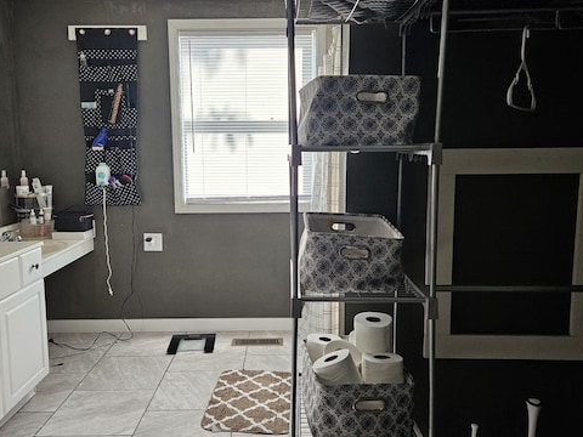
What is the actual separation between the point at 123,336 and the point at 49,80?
1.96m

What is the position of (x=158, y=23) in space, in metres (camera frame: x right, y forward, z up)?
(-0.95, 3.54, 1.39)

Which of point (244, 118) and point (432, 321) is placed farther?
point (244, 118)

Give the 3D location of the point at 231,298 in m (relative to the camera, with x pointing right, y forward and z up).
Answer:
(-0.46, 3.86, -0.61)

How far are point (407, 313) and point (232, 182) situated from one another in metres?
2.14

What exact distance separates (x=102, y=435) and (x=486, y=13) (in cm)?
246

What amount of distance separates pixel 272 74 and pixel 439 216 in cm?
227

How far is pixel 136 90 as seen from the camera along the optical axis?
3.58 m

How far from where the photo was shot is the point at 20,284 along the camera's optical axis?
250cm

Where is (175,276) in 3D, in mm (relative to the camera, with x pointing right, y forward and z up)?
(-884, 3803, -440)

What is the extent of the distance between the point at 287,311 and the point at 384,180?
2203 millimetres

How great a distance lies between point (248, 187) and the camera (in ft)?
12.4

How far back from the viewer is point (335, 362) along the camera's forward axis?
4.95 feet

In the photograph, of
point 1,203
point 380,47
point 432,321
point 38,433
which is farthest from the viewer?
point 1,203

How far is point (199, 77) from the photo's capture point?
3643 millimetres

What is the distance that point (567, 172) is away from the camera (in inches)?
68.7

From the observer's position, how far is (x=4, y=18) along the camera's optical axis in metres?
3.45

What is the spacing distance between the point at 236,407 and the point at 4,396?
116cm

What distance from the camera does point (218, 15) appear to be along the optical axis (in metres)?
3.57

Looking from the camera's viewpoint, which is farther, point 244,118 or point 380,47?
point 244,118

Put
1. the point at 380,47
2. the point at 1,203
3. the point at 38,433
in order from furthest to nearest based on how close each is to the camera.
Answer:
the point at 1,203 > the point at 38,433 > the point at 380,47

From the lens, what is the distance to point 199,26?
3.55 m

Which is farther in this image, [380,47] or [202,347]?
[202,347]
